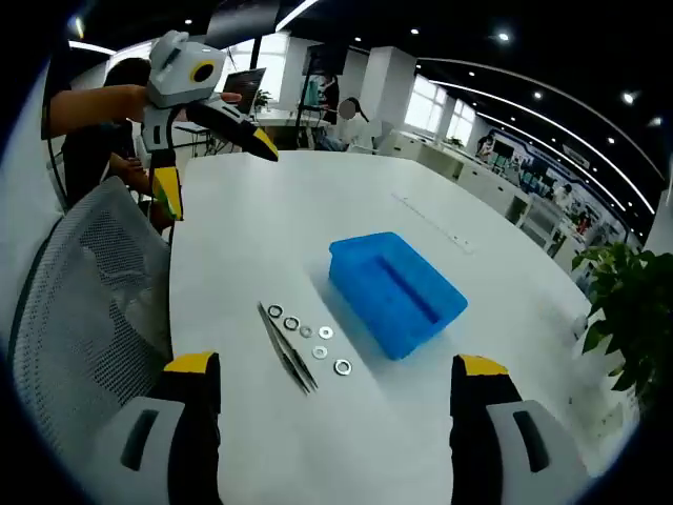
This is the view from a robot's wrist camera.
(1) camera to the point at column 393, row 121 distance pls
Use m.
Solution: 2.167 meters.
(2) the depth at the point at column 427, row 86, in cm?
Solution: 344.7 centimeters.
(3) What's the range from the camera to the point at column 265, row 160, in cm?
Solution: 62.1 centimeters.
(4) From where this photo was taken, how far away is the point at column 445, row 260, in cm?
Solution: 40.8 centimeters.
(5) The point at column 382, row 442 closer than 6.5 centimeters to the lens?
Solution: No.
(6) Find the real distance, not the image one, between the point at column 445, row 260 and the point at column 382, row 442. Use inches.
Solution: 13.7 inches.
